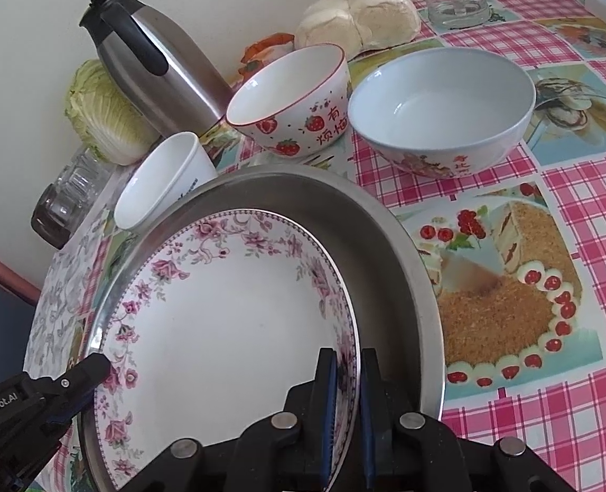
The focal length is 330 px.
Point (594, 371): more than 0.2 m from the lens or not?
No
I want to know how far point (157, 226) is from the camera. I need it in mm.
Approx. 215 mm
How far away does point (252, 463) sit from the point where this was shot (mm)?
Approx. 60 mm
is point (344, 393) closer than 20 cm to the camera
Yes
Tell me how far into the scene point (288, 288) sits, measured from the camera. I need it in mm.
Approx. 168 mm
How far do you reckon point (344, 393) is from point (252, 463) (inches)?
Approx. 2.2 in
